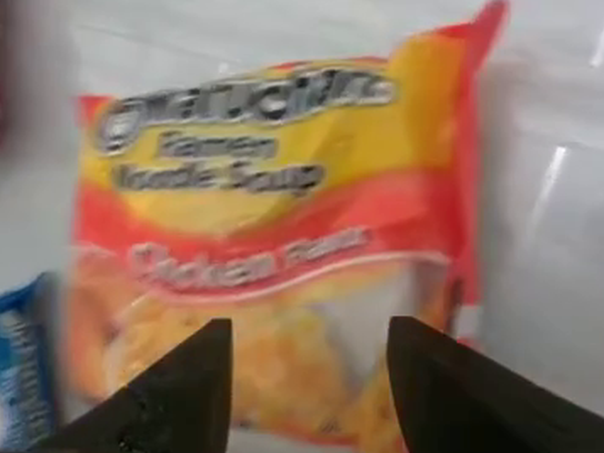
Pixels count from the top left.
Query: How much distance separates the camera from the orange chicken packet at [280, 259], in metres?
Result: about 0.148 m
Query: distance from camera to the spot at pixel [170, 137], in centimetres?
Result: about 16.9 cm
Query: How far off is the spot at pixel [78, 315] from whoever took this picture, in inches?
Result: about 6.8 in
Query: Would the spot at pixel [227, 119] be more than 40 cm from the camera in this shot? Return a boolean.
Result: false
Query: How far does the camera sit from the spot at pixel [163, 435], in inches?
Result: about 2.3 in
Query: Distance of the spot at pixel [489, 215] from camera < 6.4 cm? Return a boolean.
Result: false
